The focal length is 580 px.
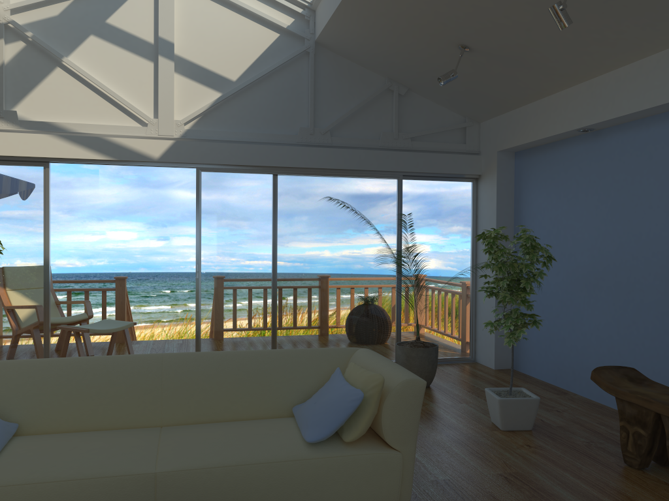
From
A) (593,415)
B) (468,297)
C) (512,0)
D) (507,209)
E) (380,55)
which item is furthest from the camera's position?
(468,297)

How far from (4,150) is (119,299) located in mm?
2645

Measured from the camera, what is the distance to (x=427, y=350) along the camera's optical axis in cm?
500

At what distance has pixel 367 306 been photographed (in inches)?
232

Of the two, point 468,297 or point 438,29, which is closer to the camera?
point 438,29

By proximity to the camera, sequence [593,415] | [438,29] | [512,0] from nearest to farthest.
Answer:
[512,0] → [593,415] → [438,29]

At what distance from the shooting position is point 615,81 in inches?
166

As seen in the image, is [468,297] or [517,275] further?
[468,297]

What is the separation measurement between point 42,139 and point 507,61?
400 centimetres

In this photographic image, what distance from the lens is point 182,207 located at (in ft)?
38.7

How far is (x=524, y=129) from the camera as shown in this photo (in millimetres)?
5336

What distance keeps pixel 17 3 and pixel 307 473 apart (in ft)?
15.7

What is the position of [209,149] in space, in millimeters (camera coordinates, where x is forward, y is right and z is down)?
(5404, -1167, -948)

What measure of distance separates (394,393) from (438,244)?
363cm

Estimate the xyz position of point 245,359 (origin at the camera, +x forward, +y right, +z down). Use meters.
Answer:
(3.23, -0.49, 0.61)

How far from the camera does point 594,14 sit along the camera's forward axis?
12.1 ft

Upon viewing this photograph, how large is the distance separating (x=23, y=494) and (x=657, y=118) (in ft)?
14.3

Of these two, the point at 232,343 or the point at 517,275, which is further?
the point at 232,343

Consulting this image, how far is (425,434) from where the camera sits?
12.7 feet

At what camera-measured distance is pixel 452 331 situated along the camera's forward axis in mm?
6190

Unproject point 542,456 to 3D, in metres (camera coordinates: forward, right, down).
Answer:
(3.47, 1.25, 1.24)

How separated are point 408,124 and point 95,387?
415 cm

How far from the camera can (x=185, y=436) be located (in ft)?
9.01
